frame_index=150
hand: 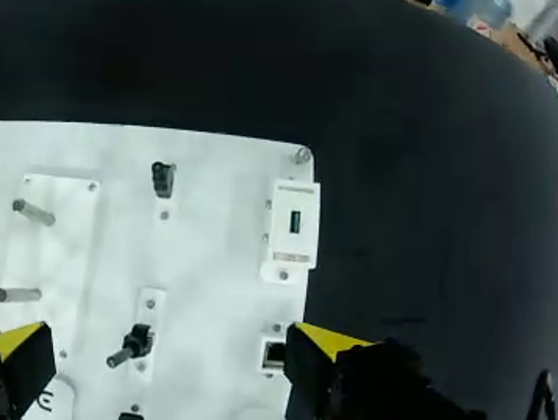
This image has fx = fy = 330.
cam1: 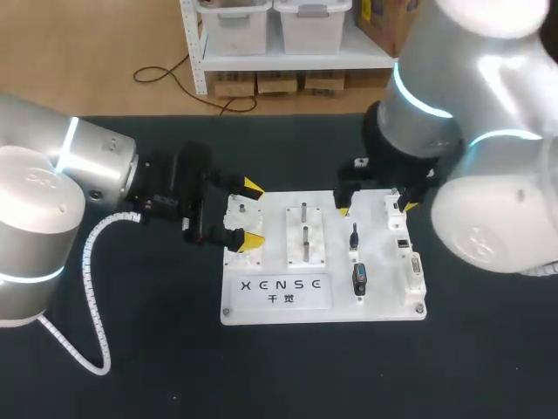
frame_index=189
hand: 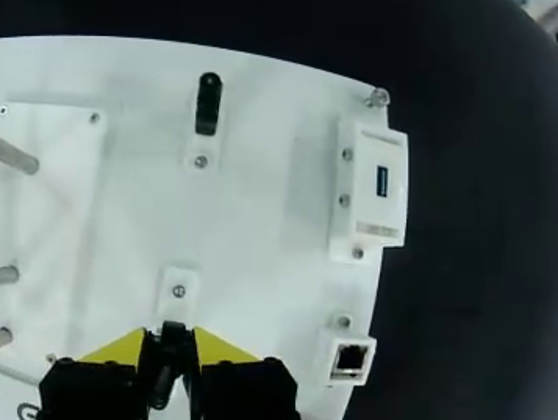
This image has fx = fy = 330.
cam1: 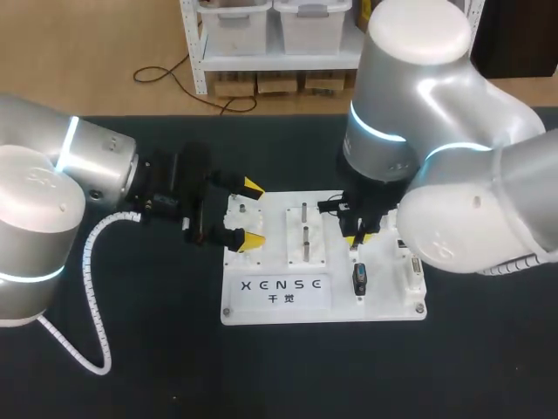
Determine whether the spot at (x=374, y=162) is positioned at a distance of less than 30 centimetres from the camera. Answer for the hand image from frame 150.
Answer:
yes
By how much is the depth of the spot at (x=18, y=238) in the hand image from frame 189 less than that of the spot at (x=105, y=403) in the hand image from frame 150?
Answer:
5.0 centimetres
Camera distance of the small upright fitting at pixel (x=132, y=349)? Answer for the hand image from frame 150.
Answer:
about 13.8 centimetres
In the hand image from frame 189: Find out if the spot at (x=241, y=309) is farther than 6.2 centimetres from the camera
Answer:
yes
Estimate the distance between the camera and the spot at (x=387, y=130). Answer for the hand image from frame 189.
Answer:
about 14.0 centimetres
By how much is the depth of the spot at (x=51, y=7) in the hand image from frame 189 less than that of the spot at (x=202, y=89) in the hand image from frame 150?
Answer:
9.7 centimetres
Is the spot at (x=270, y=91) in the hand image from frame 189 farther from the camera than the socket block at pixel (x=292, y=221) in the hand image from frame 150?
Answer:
no
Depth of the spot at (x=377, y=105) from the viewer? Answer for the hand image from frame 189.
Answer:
about 16.2 centimetres
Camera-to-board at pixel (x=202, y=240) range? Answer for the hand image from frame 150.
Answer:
about 19.7 centimetres
